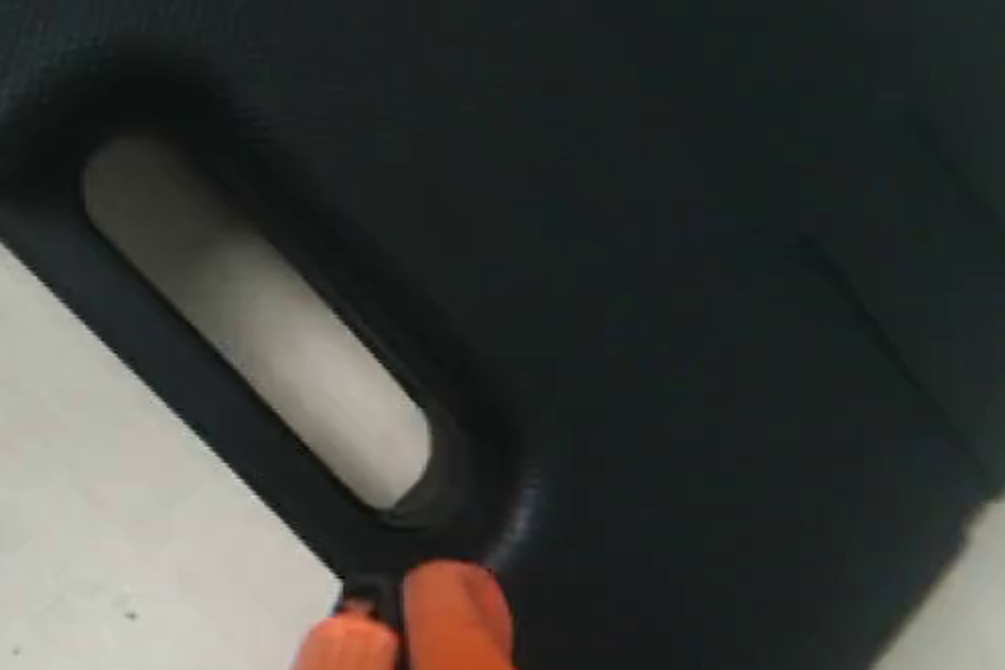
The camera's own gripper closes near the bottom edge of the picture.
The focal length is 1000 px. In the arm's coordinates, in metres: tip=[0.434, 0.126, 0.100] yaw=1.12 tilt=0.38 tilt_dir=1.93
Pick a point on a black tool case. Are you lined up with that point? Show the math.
Black tool case: at (687, 218)
Spot straight below the gripper: (293, 513)
Error right in the image: about 0.079 m
Error up in the image: about 0.058 m
Image right, in the arm's axes = (cos(yaw), sin(yaw)) = (cos(1.12), sin(1.12)) = (0.436, 0.900)
Image up, in the arm's axes = (-sin(yaw), cos(yaw)) = (-0.900, 0.436)
Move = error right * image right + error up * image up = 0.079 * (0.436, 0.900) + 0.058 * (-0.900, 0.436) = (-0.018, 0.096) m
Target = tip + move = (0.434, 0.126) + (-0.018, 0.096) = (0.416, 0.222) m
Distance to move = sqrt((-0.018)^2 + 0.096^2) = 0.098 m
Lined up (within 0.02 m)? 0.098 >= 0.02, so no
